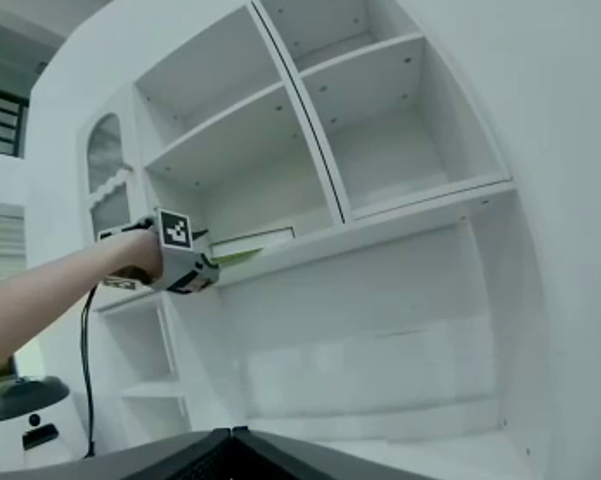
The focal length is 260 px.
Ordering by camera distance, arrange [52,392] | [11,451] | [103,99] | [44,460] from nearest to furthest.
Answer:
[11,451]
[44,460]
[52,392]
[103,99]

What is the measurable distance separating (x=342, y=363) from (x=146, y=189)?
65.7 cm

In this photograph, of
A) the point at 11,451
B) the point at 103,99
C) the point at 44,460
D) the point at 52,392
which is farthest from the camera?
the point at 103,99

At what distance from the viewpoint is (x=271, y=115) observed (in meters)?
0.579

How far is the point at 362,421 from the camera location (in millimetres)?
581

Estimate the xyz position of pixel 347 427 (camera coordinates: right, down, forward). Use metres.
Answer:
(0.145, 0.473, 0.586)

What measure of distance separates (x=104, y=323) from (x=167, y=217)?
0.544 metres

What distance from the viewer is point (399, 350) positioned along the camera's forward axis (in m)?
0.608

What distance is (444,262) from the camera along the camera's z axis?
616 mm

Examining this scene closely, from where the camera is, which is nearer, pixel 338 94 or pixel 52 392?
pixel 338 94

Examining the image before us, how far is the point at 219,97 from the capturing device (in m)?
0.830

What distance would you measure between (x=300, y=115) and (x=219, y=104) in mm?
484

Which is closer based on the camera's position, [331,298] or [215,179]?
[331,298]

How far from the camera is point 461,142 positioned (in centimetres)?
51.0

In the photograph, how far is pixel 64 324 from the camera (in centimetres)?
102.6

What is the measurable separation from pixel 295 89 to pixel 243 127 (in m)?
0.155

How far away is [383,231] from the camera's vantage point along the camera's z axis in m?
0.512

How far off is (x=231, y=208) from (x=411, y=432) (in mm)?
775

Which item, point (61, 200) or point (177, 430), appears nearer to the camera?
point (177, 430)

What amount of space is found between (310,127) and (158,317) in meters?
0.744

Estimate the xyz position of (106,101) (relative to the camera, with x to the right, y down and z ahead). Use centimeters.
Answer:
(-57.6, -47.5, 66.1)

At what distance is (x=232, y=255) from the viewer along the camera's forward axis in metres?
0.467

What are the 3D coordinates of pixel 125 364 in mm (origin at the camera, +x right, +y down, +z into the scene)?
(-494, 351, 582)
